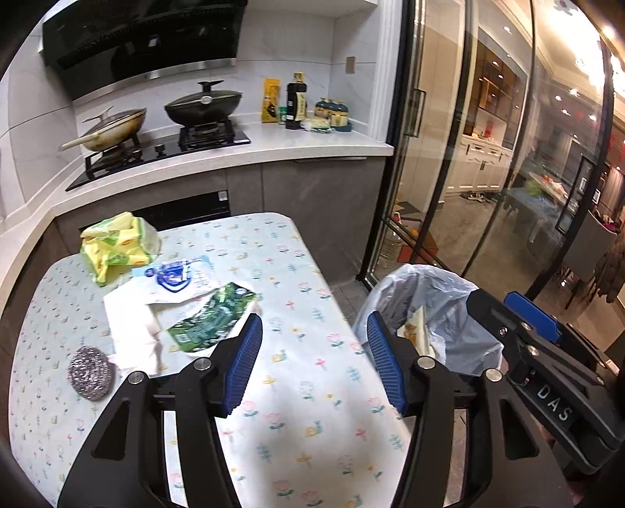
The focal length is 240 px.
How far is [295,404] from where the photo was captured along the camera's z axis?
221mm

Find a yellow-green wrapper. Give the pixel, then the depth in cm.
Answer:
(116, 242), 31.2 cm

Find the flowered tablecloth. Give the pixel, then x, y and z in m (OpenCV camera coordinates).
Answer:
(305, 390), at (-0.009, 0.150, 0.234)

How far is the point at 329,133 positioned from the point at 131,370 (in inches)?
40.08

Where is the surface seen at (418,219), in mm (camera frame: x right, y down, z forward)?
(428, -140, 916)

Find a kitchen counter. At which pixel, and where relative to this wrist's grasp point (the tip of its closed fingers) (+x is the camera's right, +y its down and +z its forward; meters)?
[273, 149], offset (-0.125, -0.365, 0.572)

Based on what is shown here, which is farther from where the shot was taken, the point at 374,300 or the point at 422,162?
the point at 422,162

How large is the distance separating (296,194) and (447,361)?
70.5cm

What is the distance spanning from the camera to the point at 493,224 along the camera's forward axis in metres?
0.591

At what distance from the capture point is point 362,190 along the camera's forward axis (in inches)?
37.72

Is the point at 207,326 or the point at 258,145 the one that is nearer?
the point at 207,326

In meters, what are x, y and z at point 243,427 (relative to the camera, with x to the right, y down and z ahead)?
(-0.072, 0.180, 0.194)

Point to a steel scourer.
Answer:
(91, 373)

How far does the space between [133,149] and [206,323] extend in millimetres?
903

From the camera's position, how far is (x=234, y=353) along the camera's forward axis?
0.084 m

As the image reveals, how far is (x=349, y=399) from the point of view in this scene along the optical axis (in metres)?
0.228

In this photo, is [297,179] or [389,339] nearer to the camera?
[389,339]

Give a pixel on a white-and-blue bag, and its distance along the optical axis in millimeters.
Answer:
(175,277), 315 millimeters

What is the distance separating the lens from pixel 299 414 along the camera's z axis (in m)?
0.212

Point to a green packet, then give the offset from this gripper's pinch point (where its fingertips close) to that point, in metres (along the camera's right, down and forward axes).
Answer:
[210,320], offset (-0.126, 0.046, 0.137)

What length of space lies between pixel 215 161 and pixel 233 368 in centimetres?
70.1

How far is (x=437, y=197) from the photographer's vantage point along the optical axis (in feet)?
2.549

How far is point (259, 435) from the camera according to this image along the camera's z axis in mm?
190
